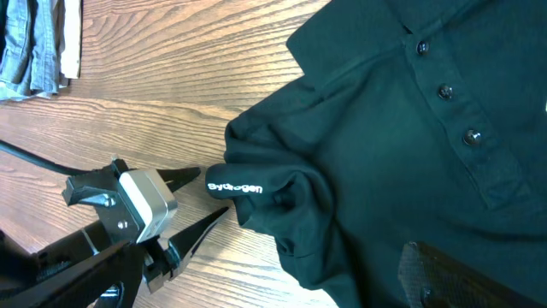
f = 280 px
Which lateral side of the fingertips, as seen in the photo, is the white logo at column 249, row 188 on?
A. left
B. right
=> A
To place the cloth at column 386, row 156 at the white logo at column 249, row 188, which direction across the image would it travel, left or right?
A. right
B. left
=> B
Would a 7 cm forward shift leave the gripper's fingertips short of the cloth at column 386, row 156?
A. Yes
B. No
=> A
